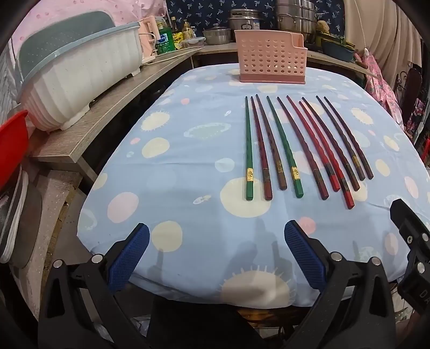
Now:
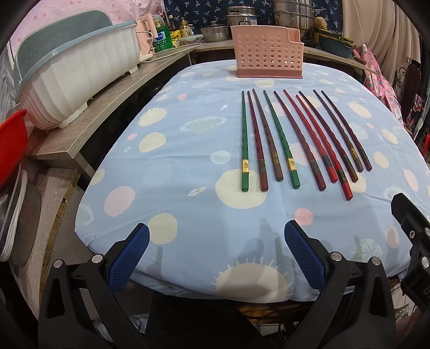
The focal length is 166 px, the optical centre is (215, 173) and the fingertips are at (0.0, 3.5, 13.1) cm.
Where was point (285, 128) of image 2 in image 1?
[288, 136]
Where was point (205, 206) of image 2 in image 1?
[209, 214]
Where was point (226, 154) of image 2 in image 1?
[231, 162]
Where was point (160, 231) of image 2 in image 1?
[164, 238]
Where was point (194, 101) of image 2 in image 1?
[197, 105]
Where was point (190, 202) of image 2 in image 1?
[194, 209]
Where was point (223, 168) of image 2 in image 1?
[228, 176]
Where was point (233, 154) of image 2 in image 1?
[238, 162]
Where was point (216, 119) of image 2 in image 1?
[220, 125]
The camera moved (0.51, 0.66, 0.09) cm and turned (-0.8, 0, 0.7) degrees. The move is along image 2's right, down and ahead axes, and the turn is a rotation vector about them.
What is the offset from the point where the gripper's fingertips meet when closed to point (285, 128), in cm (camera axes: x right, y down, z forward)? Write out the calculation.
In image 1: (288, 136)
Lens distortion: small
Without the rotation = (288, 136) rotated by (0.8, 0, -0.7) degrees = (288, 133)
Parallax in y = 133 - 128 = 5 px, too small to triangulate
Depth ~ 22.3 cm
Right of the camera ~ 10.2 cm
Down from the camera ~ -6.7 cm
Offset = (right, down, depth) - fingertips = (10.2, -6.7, 22.3) - (0.0, 3.5, 13.1) = (10.2, -10.2, 9.2) cm
Would closing now pinch that exact spot? no
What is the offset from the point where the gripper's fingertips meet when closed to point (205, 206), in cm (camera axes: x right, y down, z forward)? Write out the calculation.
In image 1: (209, 214)
Lens distortion: small
Without the rotation = (209, 214) rotated by (0.8, 0, -0.7) degrees = (210, 212)
Parallax in y = 212 - 206 = 6 px, too small to triangulate
Depth ~ 16.5 cm
Right of the camera = (x - centre x) * depth / focal length = (205 - 215) * 16.5 / 166 = -1.0 cm
Down from the camera = (y - centre y) * depth / focal length = (206 - 173) * 16.5 / 166 = 3.3 cm
Offset = (right, down, depth) - fingertips = (-1.0, 3.3, 16.5) - (0.0, 3.5, 13.1) = (-1.0, -0.2, 3.4) cm
Would closing now pinch that exact spot? no
